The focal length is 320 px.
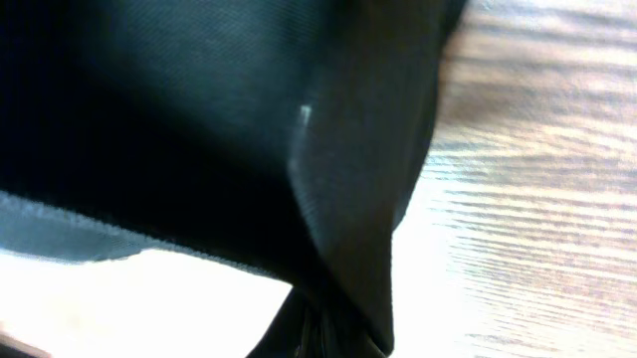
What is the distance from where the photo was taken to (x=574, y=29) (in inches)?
3.69

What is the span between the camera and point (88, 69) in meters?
0.135

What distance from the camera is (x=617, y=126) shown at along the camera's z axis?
10.1 centimetres

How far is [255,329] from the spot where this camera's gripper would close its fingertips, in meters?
0.135

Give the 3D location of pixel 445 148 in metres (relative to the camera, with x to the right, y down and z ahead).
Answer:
(0.048, -0.011, 0.120)

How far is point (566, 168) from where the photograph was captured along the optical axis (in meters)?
0.110

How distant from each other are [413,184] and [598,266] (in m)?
0.075

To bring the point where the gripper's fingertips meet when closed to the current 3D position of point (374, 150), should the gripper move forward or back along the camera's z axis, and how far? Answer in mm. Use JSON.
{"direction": "forward", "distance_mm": 25}

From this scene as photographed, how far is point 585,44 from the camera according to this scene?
9.4 cm

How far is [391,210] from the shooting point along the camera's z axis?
0.129 metres

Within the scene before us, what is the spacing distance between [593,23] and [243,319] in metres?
0.218

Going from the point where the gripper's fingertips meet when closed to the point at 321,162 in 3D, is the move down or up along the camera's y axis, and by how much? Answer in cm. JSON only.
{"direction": "up", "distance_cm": 4.1}

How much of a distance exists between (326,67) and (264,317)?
0.154m

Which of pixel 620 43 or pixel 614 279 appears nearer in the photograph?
pixel 620 43

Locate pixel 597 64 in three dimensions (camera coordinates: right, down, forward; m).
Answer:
(0.084, -0.034, 0.096)

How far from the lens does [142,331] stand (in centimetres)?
25.8

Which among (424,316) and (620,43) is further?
(424,316)

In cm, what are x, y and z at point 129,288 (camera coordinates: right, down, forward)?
(-13.6, 8.2, 23.5)

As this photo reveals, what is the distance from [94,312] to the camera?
27.0 cm

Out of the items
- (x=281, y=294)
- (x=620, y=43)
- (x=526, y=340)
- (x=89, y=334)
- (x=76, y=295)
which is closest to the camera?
(x=620, y=43)

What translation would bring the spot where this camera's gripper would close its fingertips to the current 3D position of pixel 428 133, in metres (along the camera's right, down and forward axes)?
(0.042, -0.051, 0.024)

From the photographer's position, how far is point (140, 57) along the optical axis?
12.9 centimetres

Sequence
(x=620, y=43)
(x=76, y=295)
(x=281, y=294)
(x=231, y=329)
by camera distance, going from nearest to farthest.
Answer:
(x=620, y=43), (x=281, y=294), (x=231, y=329), (x=76, y=295)

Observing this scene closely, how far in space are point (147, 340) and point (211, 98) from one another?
232mm

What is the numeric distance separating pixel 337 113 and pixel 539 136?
0.228 feet

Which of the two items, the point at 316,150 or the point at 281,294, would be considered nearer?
the point at 316,150

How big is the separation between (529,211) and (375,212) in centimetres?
5.7
